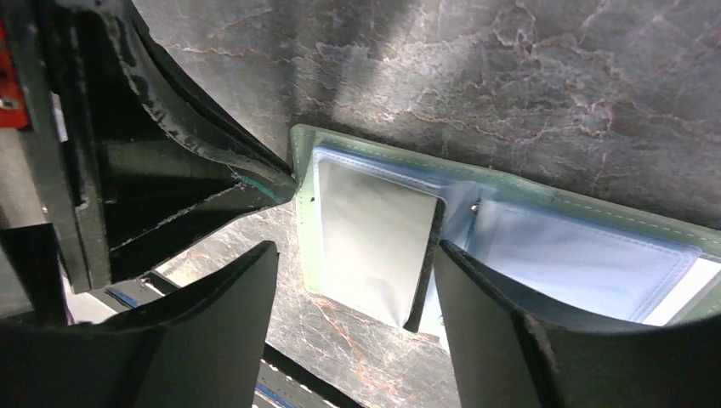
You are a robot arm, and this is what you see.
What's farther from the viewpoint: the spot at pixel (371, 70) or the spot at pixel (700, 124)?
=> The spot at pixel (371, 70).
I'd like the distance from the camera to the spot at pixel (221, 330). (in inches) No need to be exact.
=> 3 inches.
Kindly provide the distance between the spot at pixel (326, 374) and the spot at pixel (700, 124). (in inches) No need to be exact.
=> 11 inches.
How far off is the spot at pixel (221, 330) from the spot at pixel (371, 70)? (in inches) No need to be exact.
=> 4 inches.
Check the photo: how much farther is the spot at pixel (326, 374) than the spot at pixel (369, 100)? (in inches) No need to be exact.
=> 6 inches.
